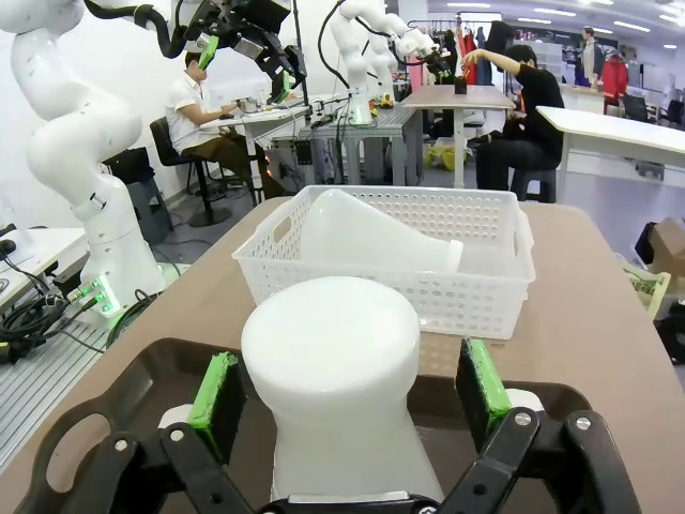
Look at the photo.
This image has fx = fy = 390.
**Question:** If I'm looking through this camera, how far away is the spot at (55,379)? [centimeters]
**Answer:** 51.7

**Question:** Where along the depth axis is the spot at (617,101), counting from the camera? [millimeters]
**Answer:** 4397

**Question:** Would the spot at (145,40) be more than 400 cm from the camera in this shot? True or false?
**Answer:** false

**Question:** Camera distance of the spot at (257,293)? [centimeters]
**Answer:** 40.3

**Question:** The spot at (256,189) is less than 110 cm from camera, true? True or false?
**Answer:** false

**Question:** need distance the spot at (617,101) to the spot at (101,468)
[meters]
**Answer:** 6.510

